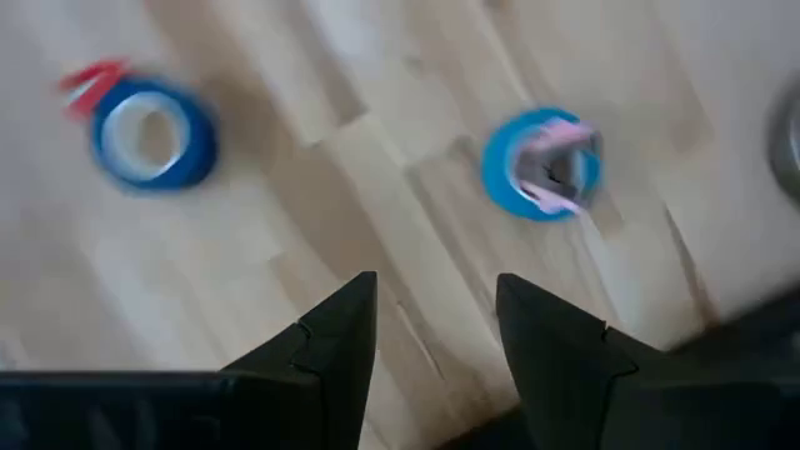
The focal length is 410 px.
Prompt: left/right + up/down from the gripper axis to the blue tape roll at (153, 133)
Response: Left: 16.0 centimeters, up: 2.8 centimeters.

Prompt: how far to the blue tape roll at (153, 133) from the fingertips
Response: 21.9 centimeters.

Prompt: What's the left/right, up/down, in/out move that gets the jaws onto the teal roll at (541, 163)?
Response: Right: 6.7 centimeters, up: 1.3 centimeters, forward: 12.9 centimeters.

